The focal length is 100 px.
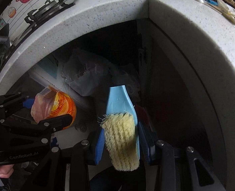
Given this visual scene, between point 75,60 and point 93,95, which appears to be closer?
point 75,60

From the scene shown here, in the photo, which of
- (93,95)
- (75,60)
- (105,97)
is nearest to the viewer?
(75,60)

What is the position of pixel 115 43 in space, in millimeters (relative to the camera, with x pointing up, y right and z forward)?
(248, -15, 440)

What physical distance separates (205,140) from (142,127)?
0.394 ft

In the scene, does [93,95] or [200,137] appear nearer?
[200,137]

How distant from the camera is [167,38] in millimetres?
128

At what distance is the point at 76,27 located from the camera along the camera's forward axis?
0.137 meters

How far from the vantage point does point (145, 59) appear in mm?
296

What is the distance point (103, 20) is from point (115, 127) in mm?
169

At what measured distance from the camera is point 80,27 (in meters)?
0.140

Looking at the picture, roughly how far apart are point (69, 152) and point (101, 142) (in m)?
0.035

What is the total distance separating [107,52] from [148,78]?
266 mm

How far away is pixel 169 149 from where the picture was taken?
0.062 meters

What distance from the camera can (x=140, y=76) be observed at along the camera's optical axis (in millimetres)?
489

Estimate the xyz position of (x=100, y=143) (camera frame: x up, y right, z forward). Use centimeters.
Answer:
(-4.4, -1.6, 8.7)

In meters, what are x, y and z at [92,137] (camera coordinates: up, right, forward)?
(-0.039, -0.023, 0.086)

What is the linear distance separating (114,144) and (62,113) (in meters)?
0.085

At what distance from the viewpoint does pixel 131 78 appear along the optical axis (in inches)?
21.41

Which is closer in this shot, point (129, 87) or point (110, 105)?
point (110, 105)

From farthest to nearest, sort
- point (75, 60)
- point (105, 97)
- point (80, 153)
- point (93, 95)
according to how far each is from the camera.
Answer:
point (105, 97) → point (93, 95) → point (75, 60) → point (80, 153)

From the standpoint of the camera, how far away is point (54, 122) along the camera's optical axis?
0.098 metres

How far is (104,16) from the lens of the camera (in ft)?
0.440
